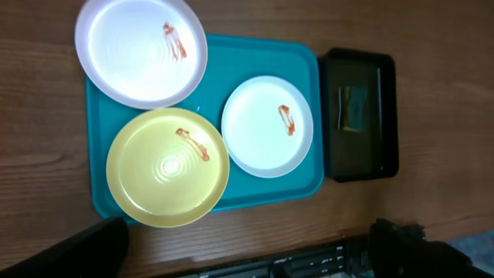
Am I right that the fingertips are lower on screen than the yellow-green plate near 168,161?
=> Yes
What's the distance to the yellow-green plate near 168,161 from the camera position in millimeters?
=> Around 409 millimetres
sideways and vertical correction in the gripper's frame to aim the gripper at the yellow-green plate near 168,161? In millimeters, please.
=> Left 129 millimetres, then down 139 millimetres
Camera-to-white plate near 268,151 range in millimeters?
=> Around 482 millimetres
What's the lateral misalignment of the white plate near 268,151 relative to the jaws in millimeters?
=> Right 39 millimetres
